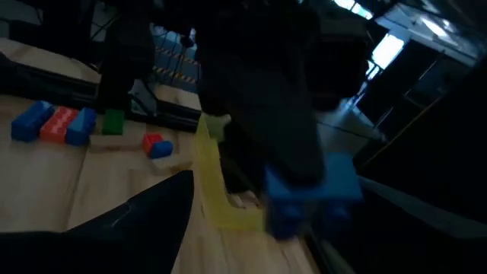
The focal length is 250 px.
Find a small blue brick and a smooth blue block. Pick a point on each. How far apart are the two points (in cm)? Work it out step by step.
Small blue brick: at (27, 122), depth ≈ 34.5 cm
Smooth blue block: at (81, 125), depth ≈ 38.7 cm
Difference across the image ≈ 4.9 cm
Depth difference = 38.7 - 34.5 = 4.2 cm
Total distance = sqrt(difference across the image^2 + depth difference^2) = sqrt(4.9^2 + 4.2^2) = 6.5 cm
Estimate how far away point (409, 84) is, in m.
3.69
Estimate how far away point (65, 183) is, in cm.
33.9
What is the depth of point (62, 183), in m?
0.34
